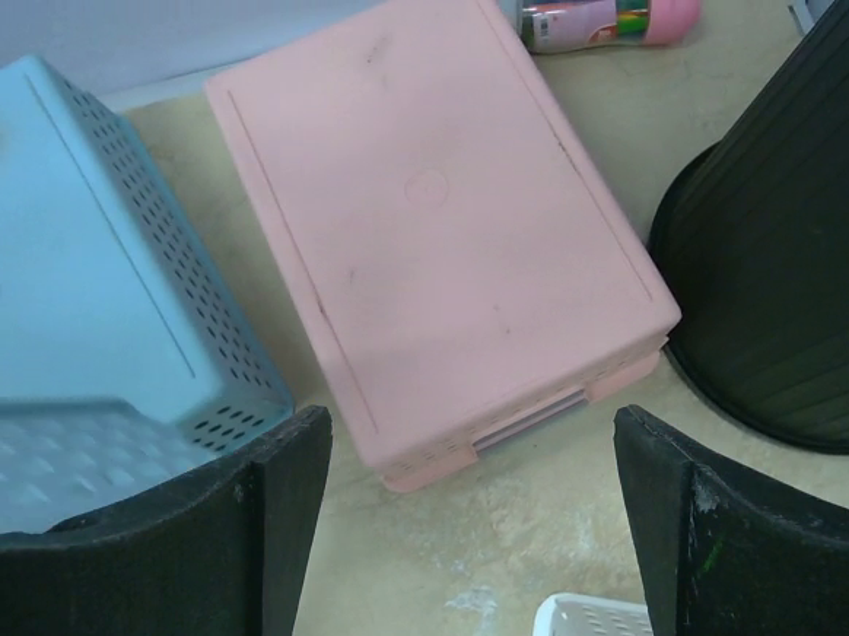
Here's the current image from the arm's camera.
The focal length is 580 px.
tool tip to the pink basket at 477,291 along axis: 14.5 cm
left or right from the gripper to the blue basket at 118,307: Left
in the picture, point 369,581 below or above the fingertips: Below
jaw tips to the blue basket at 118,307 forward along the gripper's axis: 14.2 cm
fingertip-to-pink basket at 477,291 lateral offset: Right 0.2 cm
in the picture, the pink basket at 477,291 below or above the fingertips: Above
